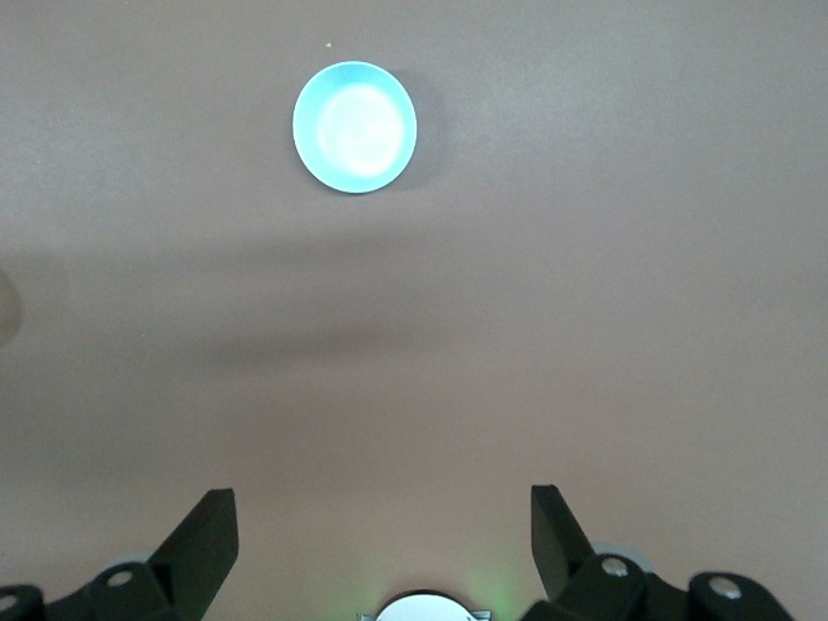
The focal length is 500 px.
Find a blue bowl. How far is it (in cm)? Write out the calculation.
Location: (356, 127)
Endpoints: (354, 61), (354, 193)
Size in pixels = 193 - 61 = 132 px
True size ≈ 12.7 cm
Depth = focal length × true size / size in pixels = 500 × 12.7 / 132 = 48.1 cm
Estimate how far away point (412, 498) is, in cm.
62.6
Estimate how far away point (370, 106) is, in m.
0.511
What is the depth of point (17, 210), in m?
0.547
